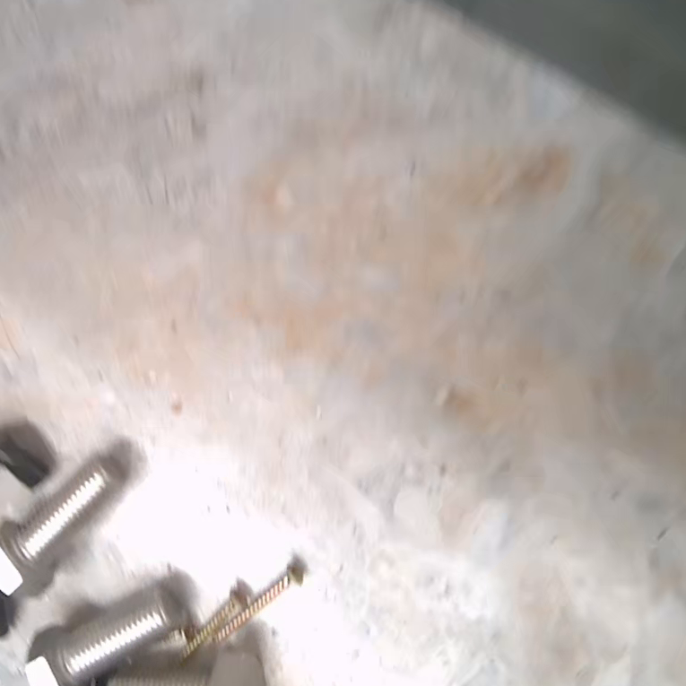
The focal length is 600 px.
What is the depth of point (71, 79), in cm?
19.9
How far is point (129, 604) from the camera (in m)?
0.201
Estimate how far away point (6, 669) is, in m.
0.229
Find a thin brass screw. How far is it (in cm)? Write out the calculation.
Position in the image: (288, 580)
Endpoints: (183, 657), (303, 568)
Apparent size = √((303 − 183)² + (657 − 568)²) = 149 px
Actual size ≈ 5.2 cm
Distance = focal length × actual size ÷ apparent size = 600 × 5.2 ÷ 149 = 20.9 cm
